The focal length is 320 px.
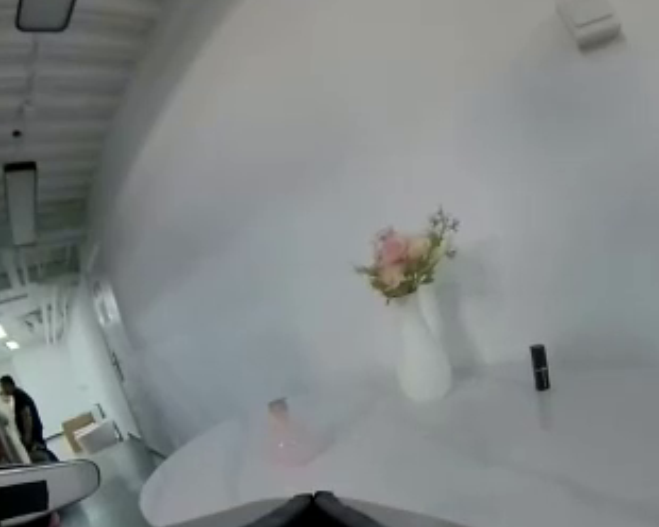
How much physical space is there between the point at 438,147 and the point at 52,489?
2.463 feet

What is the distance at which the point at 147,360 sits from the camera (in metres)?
2.002

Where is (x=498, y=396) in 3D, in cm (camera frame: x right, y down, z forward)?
(28.3, 20.8, 46.3)

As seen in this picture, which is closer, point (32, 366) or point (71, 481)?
point (71, 481)

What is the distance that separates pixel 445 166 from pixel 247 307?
0.796m

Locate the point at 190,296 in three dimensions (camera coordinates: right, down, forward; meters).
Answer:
(-0.645, 0.137, 1.409)

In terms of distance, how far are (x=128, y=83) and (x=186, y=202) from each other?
3.309 feet

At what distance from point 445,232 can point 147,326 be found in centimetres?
197.3

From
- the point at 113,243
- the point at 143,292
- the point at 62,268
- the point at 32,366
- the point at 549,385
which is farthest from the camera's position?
the point at 32,366

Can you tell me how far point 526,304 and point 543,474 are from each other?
1.224 feet

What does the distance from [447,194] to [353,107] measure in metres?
0.315

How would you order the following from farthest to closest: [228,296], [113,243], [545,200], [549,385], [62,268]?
1. [62,268]
2. [113,243]
3. [228,296]
4. [545,200]
5. [549,385]

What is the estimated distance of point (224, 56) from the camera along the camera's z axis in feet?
3.438

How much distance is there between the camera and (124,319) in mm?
2221

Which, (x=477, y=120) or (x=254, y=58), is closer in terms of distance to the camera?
(x=477, y=120)

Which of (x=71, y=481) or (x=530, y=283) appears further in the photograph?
(x=530, y=283)

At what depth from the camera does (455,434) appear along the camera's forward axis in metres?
0.391

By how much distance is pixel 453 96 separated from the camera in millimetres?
615

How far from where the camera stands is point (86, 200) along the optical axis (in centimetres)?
252.6

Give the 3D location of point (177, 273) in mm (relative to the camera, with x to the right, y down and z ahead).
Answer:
(-726, 27, 1457)

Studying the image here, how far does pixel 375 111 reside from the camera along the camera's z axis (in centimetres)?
72.9

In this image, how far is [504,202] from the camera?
578 millimetres

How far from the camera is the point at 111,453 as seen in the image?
2965 mm
